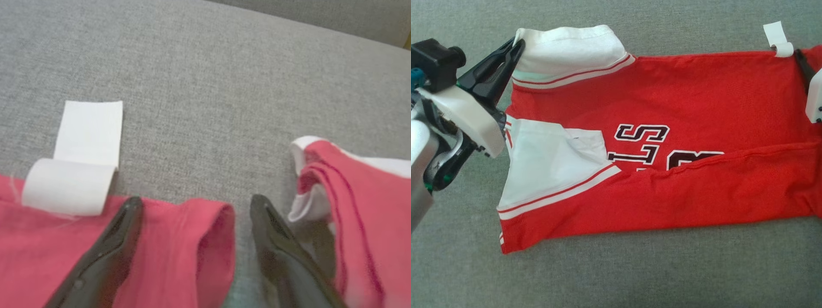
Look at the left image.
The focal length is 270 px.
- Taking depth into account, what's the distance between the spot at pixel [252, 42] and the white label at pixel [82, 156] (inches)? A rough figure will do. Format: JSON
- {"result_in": 5}
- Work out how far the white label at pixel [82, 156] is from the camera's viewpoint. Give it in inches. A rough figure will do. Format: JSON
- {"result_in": 4}
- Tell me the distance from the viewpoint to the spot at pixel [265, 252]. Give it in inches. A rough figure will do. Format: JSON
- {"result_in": 3}
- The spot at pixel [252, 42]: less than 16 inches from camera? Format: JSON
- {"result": true}
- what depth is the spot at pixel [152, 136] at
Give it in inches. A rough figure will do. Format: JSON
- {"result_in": 5}
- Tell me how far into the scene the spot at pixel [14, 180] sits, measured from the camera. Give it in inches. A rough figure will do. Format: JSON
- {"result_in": 4}
